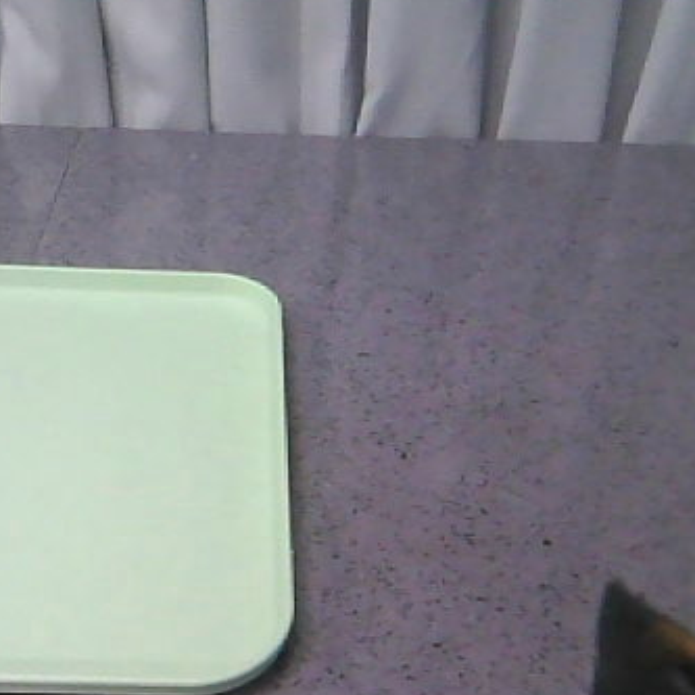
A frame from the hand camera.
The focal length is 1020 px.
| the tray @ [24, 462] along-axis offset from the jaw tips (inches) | 11.3 |
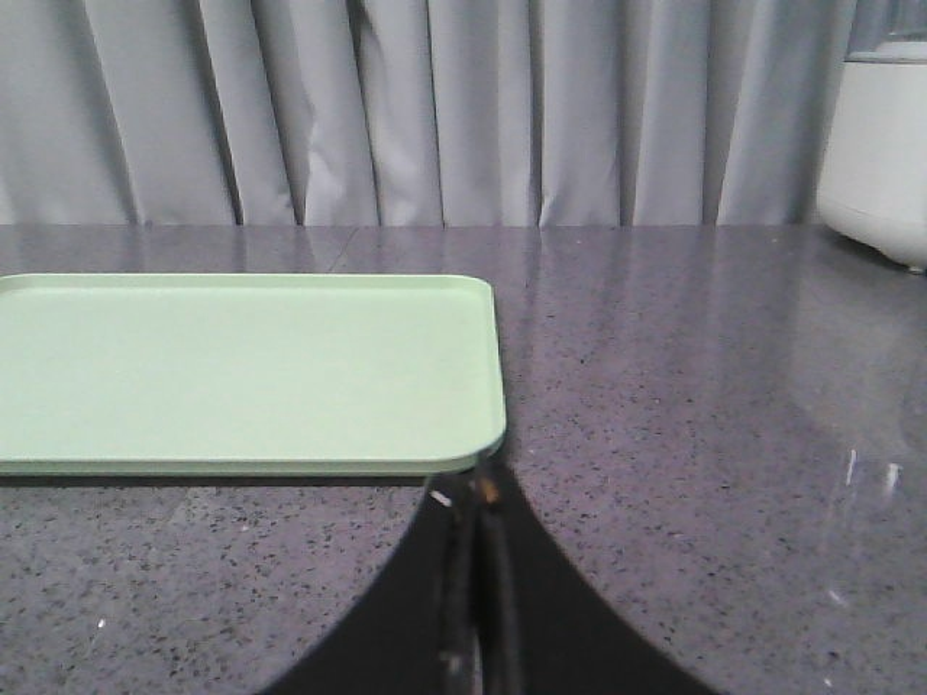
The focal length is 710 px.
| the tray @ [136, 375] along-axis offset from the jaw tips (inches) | 10.4 |
